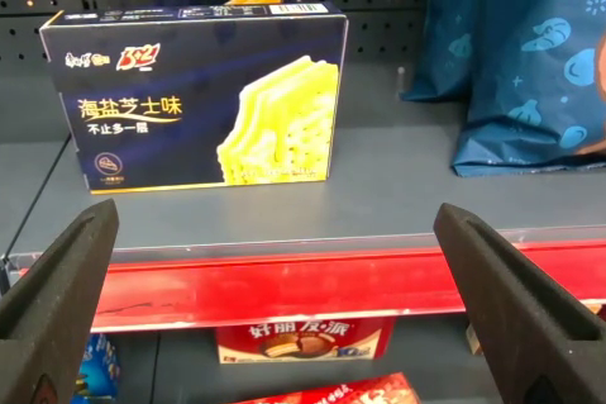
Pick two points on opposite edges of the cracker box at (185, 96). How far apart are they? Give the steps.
Actual size: about 16.9 cm
Edge pixels: (62, 103), (337, 88)
Size in the image = sqrt((337 - 62)^2 + (103 - 88)^2) = 275 px
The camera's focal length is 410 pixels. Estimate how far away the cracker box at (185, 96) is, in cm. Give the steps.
Distance = focal length * actual size / size in the image = 410 * 16.9 / 275 = 25.2 cm
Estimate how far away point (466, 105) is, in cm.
37.5
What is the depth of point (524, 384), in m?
0.08
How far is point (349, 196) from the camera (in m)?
0.27
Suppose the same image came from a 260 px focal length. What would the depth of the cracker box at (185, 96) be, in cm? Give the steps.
Distance = focal length * actual size / size in the image = 260 * 16.9 / 275 = 16.0 cm
